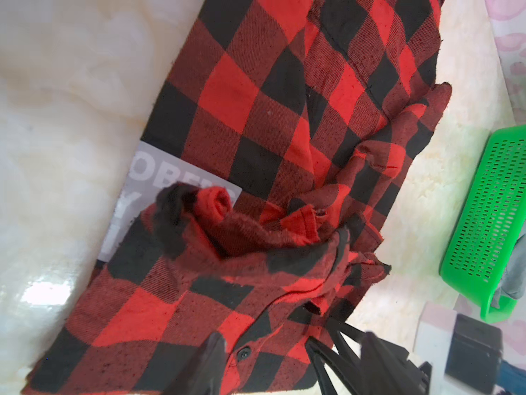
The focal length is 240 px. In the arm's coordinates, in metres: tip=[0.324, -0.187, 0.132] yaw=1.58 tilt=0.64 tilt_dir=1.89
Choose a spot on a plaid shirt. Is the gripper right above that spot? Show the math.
Plaid shirt: pixel (303, 101)
Spot straight below the gripper: (200, 241)
Offset right in the picture ≈ 0.088 m
Offset up in the picture ≈ 0.101 m
Picture right, in the arm's axes = (cos(yaw), sin(yaw)) = (cos(1.58), sin(1.58)) = (-0.009, 1.000)
Picture up, in the arm's axes = (-sin(yaw), cos(yaw)) = (-1.000, -0.009)
Move = offset right × picture right + offset up × picture up = 0.088 × (-0.009, 1.000) + 0.101 × (-1.000, -0.009) = (-0.102, 0.087) m
Goal = tip + move = (0.324, -0.187) + (-0.102, 0.087) = (0.222, -0.100) m
Distance to move = √((-0.102)² + 0.087²) = 0.134 m
Lined up (within 0.02 m)? 0.134 ≥ 0.02, so no
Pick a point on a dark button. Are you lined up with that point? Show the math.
Dark button: pixel (244, 352)
Spot straight below the gripper: (200, 241)
Offset right in the picture ≈ 0.020 m
Offset up in the picture ≈ -0.097 m
Picture right, in the arm's axes = (cos(yaw), sin(yaw)) = (cos(1.58), sin(1.58)) = (-0.009, 1.000)
Picture up, in the arm's axes = (-sin(yaw), cos(yaw)) = (-1.000, -0.009)
Move = offset right × picture right + offset up × picture up = 0.020 × (-0.009, 1.000) + (-0.097) × (-1.000, -0.009) = (0.097, 0.021) m
Goal = tip + move = (0.324, -0.187) + (0.097, 0.021) = (0.421, -0.166) m
Distance to move = √(0.097² + 0.021²) = 0.099 m
Lined up (within 0.02 m)? 0.099 ≥ 0.02, so no
